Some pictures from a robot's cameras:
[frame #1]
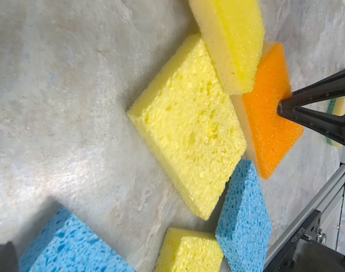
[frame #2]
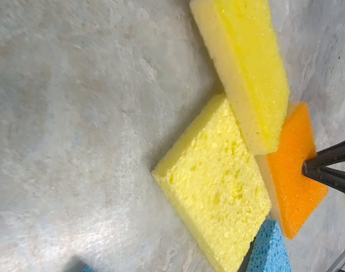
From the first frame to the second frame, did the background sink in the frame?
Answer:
Yes
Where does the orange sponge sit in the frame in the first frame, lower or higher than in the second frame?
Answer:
Higher
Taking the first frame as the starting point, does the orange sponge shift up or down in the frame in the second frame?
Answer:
Down
